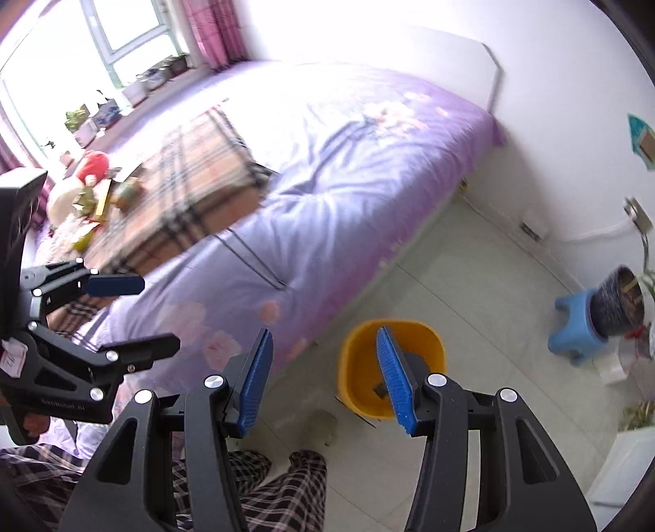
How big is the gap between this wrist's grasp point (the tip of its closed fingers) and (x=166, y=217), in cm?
19.7

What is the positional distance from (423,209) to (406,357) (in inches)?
22.40

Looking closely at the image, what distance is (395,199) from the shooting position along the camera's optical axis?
51.6cm

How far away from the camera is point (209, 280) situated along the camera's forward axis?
474mm

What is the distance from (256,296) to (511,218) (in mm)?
1122

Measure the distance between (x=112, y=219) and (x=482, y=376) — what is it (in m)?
1.090

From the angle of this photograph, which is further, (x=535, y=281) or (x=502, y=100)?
(x=535, y=281)

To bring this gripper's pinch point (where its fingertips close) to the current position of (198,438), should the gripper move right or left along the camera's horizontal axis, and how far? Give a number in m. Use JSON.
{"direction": "left", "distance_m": 0.037}

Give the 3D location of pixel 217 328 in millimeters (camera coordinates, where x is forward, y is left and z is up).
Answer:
(423, 201, -109)

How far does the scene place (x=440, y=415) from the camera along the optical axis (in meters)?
0.062

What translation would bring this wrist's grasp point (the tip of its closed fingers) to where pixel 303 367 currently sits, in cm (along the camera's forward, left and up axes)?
(70.4, 8.2, -30.5)

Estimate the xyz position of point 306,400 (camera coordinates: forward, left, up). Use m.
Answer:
(0.778, 0.068, -0.447)

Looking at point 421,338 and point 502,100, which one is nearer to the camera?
point 421,338

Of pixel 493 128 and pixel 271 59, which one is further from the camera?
pixel 271 59

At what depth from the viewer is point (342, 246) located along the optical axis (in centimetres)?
48.1

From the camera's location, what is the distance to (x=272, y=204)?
57.9 cm

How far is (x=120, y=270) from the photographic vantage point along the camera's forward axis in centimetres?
20.4

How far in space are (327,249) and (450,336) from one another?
2.070 ft

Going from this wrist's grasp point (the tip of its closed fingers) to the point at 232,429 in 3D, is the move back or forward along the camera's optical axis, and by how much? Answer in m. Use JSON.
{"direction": "back", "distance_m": 0.065}

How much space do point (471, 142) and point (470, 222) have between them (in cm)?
49.9

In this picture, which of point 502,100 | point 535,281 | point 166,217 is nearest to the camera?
point 166,217

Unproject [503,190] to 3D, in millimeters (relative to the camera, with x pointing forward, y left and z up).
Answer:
(864, -775, 348)

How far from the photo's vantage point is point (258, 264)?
0.489 metres

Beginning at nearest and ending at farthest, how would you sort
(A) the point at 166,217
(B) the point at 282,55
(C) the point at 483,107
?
1. (A) the point at 166,217
2. (C) the point at 483,107
3. (B) the point at 282,55

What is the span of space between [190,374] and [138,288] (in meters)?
0.305

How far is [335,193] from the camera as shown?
547 millimetres

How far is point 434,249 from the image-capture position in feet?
3.249
